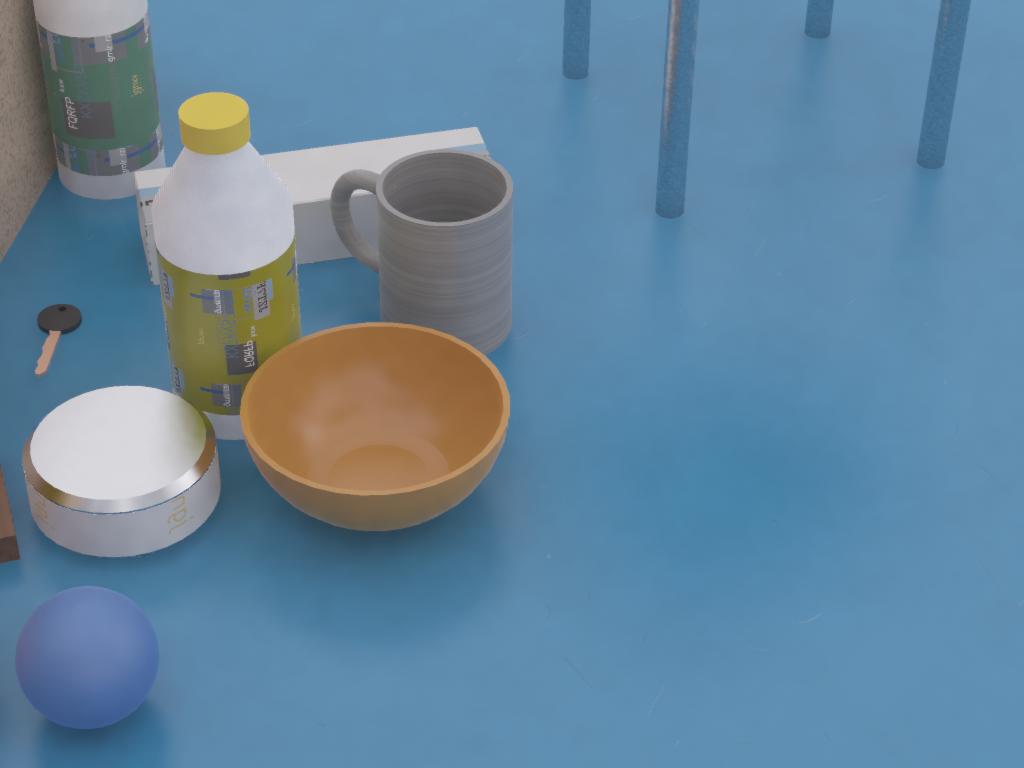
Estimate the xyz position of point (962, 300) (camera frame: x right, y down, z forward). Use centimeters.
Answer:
(22.9, -4.3, 108.9)

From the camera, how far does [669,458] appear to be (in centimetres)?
99.2

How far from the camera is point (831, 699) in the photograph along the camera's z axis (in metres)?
0.877

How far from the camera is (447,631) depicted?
905 millimetres

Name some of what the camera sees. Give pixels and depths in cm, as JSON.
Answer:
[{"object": "key", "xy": [55, 326], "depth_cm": 106.0}, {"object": "ball", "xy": [87, 657], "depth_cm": 82.5}]

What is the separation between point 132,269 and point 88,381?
92 millimetres

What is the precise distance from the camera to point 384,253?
102.5 cm

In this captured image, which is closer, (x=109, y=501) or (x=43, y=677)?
(x=43, y=677)

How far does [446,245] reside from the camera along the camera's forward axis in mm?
1001

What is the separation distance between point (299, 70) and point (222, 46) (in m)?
0.055

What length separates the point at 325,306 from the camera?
1080mm

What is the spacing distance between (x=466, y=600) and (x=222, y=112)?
0.770 feet

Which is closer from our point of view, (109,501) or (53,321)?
(109,501)

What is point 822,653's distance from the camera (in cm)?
89.7

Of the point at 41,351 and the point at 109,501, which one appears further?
the point at 41,351

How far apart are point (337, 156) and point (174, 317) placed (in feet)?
0.602

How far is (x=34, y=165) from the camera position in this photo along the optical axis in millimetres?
1140

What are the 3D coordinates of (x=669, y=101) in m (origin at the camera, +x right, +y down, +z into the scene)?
(0.081, -0.145, 1.098)
